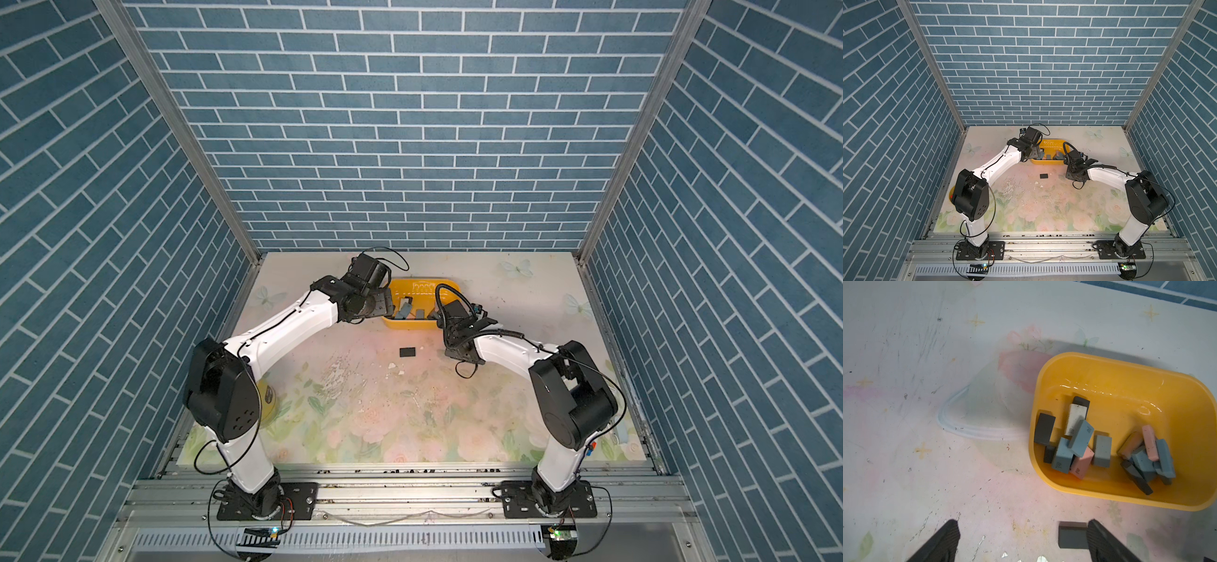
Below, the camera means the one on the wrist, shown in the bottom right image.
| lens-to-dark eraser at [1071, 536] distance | 22 centimeters |
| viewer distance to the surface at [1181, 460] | 24 centimeters |
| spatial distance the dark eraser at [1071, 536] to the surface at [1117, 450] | 14 centimeters |
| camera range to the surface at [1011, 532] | 22 centimeters |
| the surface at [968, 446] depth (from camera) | 23 centimeters |
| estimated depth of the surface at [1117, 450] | 26 centimeters |
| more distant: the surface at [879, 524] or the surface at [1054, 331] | The surface at [1054, 331] |
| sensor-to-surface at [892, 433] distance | 23 centimeters |
